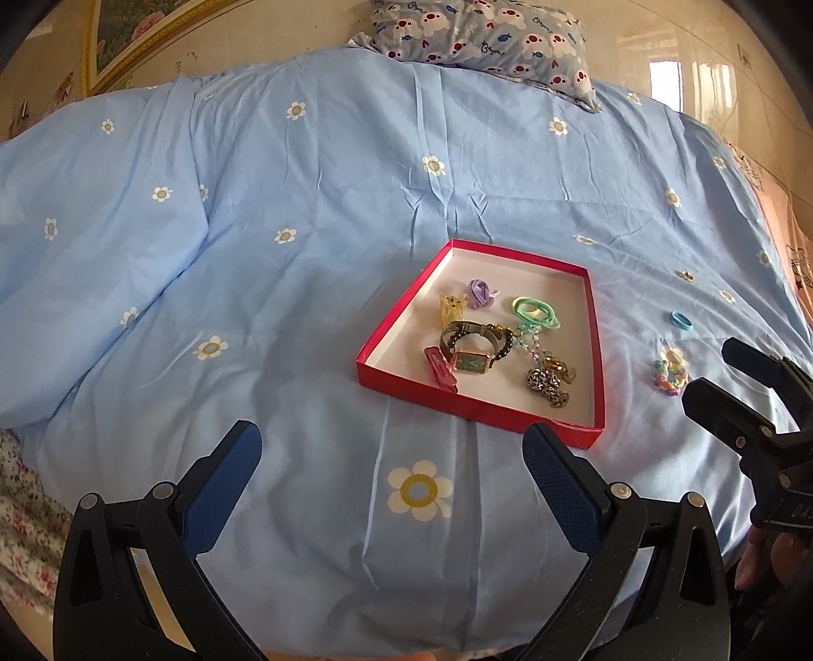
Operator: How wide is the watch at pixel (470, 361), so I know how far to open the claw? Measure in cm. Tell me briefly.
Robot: For the watch at pixel (470, 361), the width is 7.0 centimetres.
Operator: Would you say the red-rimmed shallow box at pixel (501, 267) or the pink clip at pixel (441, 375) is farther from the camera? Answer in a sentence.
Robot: Comparing how far the red-rimmed shallow box at pixel (501, 267) and the pink clip at pixel (441, 375) are from the camera, the farther is the red-rimmed shallow box.
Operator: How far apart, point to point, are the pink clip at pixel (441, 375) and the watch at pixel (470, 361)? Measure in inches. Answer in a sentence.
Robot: Measured point to point, the pink clip at pixel (441, 375) and the watch at pixel (470, 361) are 1.2 inches apart.
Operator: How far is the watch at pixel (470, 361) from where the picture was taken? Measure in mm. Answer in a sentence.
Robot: The camera sees the watch at pixel (470, 361) at a depth of 275 millimetres.
